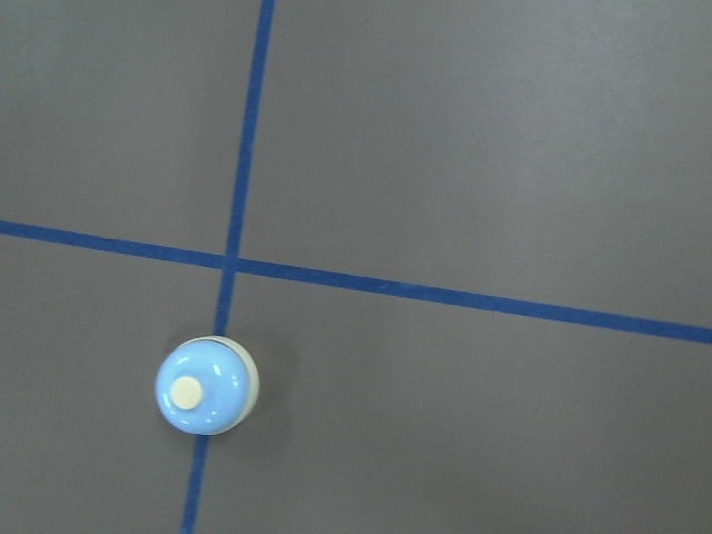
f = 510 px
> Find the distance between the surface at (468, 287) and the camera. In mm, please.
343 millimetres
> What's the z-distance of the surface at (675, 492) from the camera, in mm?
319 millimetres
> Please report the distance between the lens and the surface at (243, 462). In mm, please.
350 millimetres
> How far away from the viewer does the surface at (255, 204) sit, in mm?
363 millimetres
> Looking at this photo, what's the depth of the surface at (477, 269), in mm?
343 millimetres
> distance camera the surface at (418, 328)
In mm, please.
343 millimetres
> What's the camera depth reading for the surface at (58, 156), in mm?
384 millimetres
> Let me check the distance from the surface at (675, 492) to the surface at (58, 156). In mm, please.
483 millimetres
